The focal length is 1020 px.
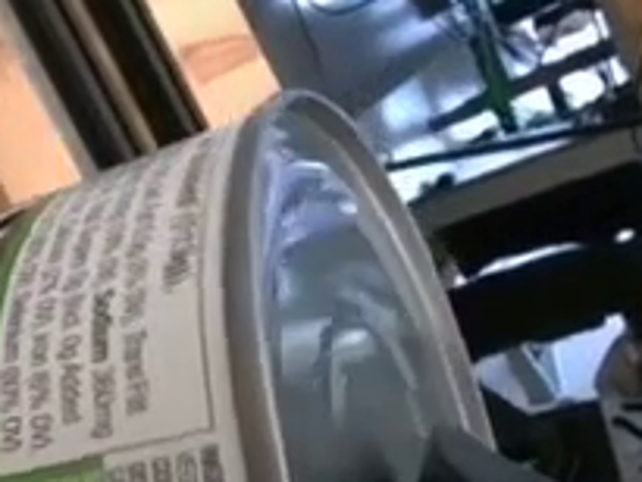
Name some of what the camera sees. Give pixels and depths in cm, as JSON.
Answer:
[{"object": "green-label tin", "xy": [173, 427], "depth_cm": 8.1}]

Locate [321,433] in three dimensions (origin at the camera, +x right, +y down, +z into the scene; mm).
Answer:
(0, 18, 95)

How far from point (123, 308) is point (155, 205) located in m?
0.012

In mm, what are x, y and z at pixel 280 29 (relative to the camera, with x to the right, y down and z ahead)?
(-94, -425, 2113)

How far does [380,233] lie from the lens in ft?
0.410

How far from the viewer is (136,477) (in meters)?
0.081

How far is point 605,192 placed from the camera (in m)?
1.954

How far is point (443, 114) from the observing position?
2645 mm

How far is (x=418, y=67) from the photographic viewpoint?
261.4cm

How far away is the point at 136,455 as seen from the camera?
3.22 inches

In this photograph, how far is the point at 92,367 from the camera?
0.282 ft

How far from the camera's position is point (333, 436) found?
0.319ft

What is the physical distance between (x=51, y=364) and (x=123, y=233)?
0.014m
